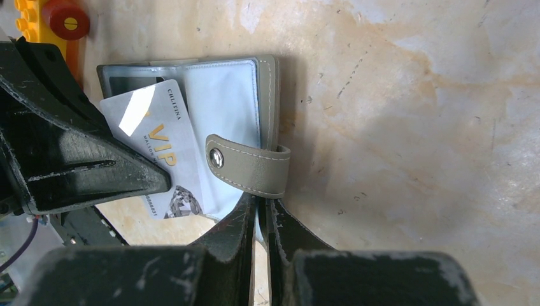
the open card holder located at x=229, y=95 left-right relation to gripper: left
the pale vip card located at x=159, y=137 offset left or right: 6.4 cm left
